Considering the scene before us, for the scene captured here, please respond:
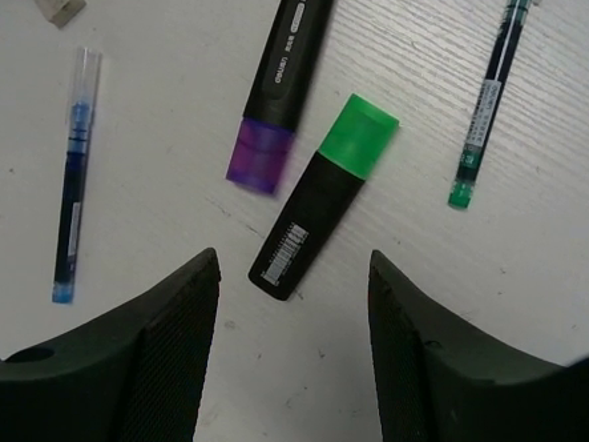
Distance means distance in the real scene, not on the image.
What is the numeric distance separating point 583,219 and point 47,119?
28.4cm

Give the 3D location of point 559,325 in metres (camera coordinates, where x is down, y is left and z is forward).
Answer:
(0.048, -0.122, 0.235)

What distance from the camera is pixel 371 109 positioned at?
23.7 cm

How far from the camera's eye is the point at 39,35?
29.3cm

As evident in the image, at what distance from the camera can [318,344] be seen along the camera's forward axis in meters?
0.267

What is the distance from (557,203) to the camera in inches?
9.09

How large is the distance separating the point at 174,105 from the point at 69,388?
23.2 centimetres

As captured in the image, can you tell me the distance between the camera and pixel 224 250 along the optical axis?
10.85 inches

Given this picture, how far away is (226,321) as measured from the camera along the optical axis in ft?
0.915

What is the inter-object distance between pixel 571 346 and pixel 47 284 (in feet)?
0.918

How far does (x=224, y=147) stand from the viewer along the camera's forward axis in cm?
27.0

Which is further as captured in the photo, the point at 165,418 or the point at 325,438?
the point at 325,438

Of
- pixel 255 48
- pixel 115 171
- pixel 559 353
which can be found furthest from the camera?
pixel 115 171

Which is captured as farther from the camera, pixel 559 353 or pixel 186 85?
pixel 186 85

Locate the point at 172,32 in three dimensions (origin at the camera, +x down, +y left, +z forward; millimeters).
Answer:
(-99, 64, 272)

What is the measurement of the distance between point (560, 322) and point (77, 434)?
0.228 metres

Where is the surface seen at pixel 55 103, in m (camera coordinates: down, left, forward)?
(-0.066, 0.134, 0.294)

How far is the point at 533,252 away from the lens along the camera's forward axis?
0.236 metres

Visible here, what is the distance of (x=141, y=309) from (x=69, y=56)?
23.7 cm

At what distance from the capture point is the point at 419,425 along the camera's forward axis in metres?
0.078

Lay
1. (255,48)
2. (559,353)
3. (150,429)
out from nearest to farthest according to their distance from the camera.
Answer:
(150,429) → (559,353) → (255,48)

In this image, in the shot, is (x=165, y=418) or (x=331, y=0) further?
(x=331, y=0)

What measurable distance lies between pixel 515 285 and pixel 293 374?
0.119 meters
